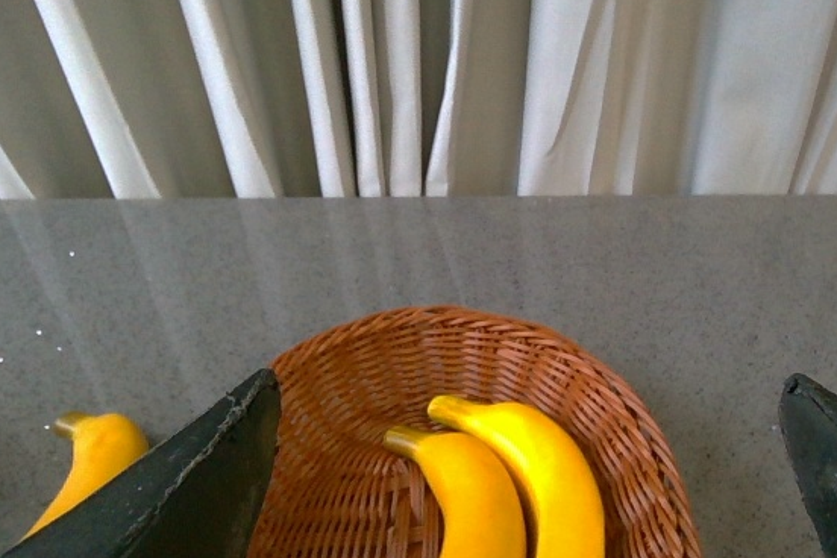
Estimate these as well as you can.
left or right from the gripper to the brown basket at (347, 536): left
Fingers up or down in cam image for the brown basket: down
the brown basket forward offset from the gripper tips along the gripper's pointing direction: 11.5 centimetres
